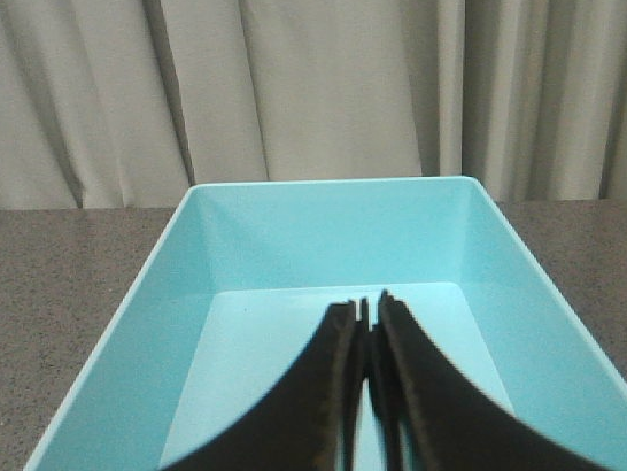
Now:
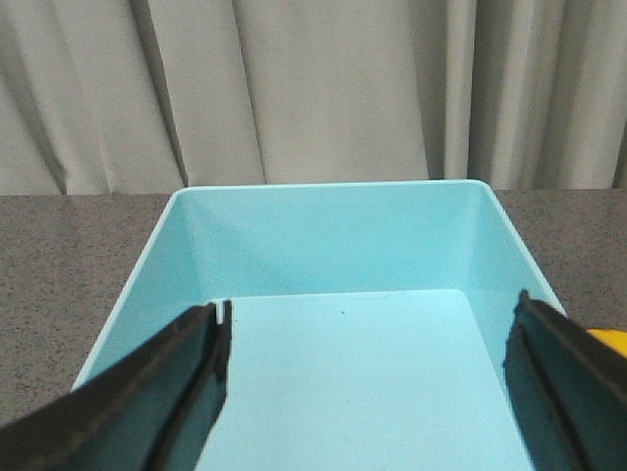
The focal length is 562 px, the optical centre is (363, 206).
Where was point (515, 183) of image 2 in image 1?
[506, 193]
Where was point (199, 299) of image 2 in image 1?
[210, 291]
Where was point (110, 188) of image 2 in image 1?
[124, 201]
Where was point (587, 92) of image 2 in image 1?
[571, 109]
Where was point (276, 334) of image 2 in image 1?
[283, 320]
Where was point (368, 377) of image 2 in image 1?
hidden
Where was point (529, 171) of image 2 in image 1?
[521, 185]
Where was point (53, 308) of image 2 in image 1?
[73, 301]
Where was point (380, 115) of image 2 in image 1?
[379, 130]
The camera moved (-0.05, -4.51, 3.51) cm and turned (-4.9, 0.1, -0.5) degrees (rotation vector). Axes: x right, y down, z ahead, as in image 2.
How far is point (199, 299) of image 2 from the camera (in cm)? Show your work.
Same point in image 1: (210, 291)
Lens distortion: small
Without the rotation = (210, 291) rotated by (4.9, -0.1, 0.5) degrees = (210, 241)
Parallax in y = 241 − 299 = -58 px
Pixels from centre = 241 − 206 = 35 px
Depth = (focal length × move down − pixels from centre × move ahead) / parallax = (562 × (-4.51) − 35 × 3.51) / (-58) = (-2534.62 − 122.85) / (-58) = -2657.47 / (-58) = 45.8 cm
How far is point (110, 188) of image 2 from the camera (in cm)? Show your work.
Same point in image 1: (124, 201)
Lens distortion: small
Without the rotation = (124, 201) rotated by (4.9, -0.1, 0.5) degrees = (122, 151)
Parallax in y = 151 − 188 = -37 px
Pixels from centre = 151 − 206 = -55 px
Depth = (focal length × move down − pixels from centre × move ahead) / parallax = (562 × (-4.51) − (-55) × 3.51) / (-37) = (-2534.62 − (-193.05)) / (-37) = -2341.57 / (-37) = 63.3 cm
